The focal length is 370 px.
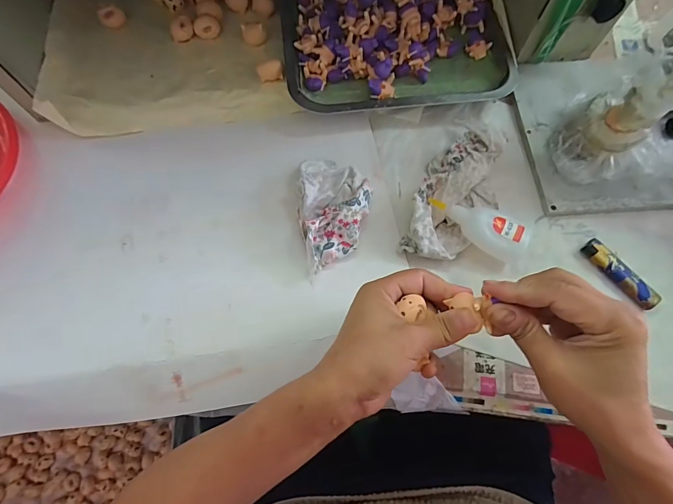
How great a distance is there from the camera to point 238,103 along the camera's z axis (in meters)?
0.429

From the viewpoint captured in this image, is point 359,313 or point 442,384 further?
point 442,384

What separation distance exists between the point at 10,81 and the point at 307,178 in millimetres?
306

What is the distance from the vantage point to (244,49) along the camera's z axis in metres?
0.453

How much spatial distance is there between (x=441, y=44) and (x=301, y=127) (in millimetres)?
200

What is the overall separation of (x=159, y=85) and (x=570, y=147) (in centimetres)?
47.0

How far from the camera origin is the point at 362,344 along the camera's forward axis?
0.247 m

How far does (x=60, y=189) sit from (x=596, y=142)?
55.3cm

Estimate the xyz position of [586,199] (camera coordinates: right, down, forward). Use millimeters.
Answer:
(264, -56, 389)

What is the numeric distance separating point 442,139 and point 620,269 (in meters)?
0.223

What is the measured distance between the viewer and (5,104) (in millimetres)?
402

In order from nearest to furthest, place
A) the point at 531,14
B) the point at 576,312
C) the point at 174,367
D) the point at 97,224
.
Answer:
the point at 576,312, the point at 174,367, the point at 97,224, the point at 531,14

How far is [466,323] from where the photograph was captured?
0.256m

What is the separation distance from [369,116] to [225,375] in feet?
1.045

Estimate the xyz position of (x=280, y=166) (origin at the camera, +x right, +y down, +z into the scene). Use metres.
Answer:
(-0.062, -0.095, 0.410)

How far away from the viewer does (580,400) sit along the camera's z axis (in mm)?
228

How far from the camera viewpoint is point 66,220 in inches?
14.52

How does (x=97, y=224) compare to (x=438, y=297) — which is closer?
(x=438, y=297)

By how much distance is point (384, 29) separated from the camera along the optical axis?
421 millimetres

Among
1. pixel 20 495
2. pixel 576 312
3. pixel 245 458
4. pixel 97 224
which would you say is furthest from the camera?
pixel 20 495

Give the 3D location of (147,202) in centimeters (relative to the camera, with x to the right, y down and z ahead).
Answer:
(-19.8, -5.2, 38.6)

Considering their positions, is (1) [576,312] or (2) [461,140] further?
(2) [461,140]

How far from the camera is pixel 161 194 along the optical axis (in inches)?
15.29
